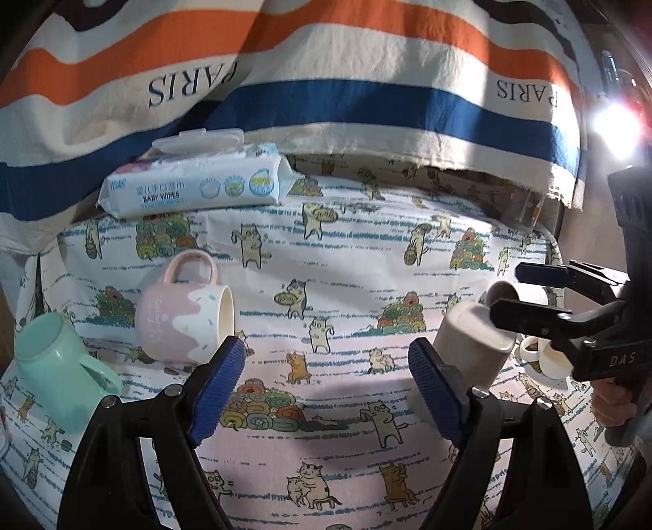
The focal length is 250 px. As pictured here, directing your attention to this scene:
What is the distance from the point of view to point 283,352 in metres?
0.268

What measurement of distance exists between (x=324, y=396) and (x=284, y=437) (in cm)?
5.8

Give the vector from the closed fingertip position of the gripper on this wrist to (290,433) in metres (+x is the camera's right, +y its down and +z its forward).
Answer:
(-0.028, 0.101, 0.047)

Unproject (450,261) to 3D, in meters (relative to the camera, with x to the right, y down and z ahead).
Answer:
(0.178, -0.014, 0.322)

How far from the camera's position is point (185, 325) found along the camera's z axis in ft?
0.631

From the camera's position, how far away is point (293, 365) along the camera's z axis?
0.253 m

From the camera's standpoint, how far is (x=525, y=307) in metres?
0.108

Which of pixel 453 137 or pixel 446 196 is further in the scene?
pixel 446 196

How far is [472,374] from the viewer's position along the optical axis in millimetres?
155

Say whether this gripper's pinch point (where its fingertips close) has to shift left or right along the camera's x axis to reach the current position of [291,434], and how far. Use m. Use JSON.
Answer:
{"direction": "left", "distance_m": 0.027}

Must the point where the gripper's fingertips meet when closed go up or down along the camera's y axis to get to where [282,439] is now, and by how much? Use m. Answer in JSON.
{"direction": "down", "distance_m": 0.104}

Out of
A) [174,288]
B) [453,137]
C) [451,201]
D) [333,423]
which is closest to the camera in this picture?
[333,423]

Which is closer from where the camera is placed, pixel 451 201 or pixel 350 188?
pixel 350 188

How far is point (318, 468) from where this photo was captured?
0.150 meters

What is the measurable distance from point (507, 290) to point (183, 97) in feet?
1.720

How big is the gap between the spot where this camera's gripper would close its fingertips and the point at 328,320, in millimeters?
186

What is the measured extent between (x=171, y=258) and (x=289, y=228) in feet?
0.452

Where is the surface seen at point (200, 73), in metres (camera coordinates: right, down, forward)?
(-0.140, -0.223, 0.189)

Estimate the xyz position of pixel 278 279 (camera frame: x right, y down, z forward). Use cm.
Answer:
(-5.3, 0.8, 28.2)

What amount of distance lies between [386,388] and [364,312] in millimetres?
112

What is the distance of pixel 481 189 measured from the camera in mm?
468

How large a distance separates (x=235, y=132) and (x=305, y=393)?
0.277 meters

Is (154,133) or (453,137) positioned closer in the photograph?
(154,133)

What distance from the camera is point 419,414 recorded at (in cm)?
19.8

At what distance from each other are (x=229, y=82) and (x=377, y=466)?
43.7cm

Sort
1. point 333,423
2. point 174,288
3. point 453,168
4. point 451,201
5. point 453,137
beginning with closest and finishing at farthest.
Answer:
point 333,423 → point 174,288 → point 453,137 → point 453,168 → point 451,201

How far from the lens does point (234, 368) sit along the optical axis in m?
0.104
